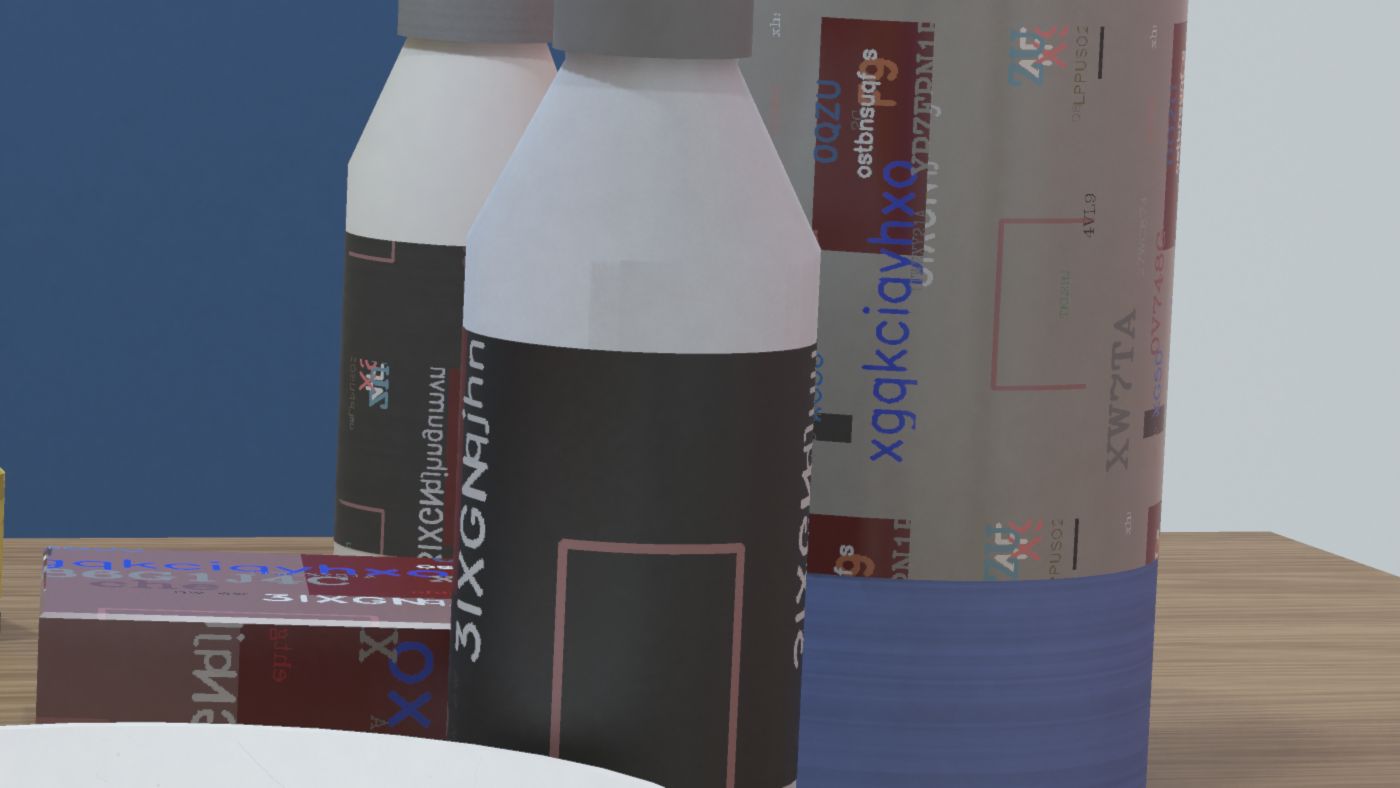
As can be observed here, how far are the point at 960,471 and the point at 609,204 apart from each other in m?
0.096

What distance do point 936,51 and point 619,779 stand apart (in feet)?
0.468

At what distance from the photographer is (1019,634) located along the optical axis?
0.992 metres

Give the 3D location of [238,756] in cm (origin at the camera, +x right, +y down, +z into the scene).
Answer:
(-6.8, 5.4, 92.2)

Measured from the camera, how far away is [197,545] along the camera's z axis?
126.5cm

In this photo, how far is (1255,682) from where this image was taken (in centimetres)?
115.1

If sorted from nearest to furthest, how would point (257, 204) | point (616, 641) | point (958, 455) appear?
point (616, 641) < point (958, 455) < point (257, 204)

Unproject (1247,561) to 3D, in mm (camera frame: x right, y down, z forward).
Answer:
(115, 35, 1309)

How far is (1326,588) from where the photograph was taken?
1.275m

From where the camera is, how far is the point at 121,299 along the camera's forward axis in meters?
1.607

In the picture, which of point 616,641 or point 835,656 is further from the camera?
point 835,656

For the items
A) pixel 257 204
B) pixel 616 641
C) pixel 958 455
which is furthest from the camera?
pixel 257 204

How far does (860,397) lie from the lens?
98.3 cm

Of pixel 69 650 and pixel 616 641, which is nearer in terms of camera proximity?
pixel 616 641

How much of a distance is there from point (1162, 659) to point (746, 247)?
0.276 metres

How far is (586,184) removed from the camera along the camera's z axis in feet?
3.014

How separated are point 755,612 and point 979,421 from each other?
73 mm

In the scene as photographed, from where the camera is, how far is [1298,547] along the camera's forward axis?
1.333 m

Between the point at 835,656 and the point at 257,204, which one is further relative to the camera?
the point at 257,204

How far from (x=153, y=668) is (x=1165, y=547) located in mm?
384

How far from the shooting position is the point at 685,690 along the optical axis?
92.2 cm

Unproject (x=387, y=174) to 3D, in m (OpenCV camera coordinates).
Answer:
(-0.058, -0.041, 1.153)
